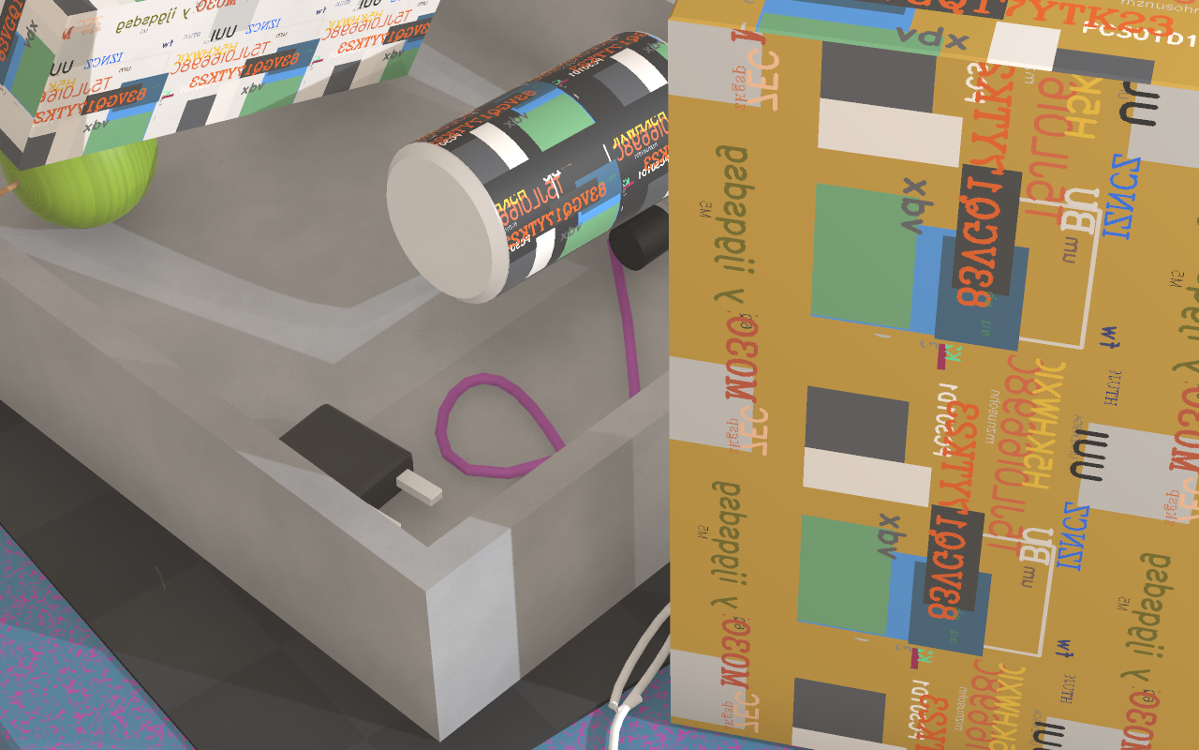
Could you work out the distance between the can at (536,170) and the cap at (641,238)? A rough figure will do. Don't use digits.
Three inches.
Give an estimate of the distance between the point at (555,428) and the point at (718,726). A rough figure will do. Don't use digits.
Six inches.
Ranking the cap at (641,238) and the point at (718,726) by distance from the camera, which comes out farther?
The cap at (641,238).
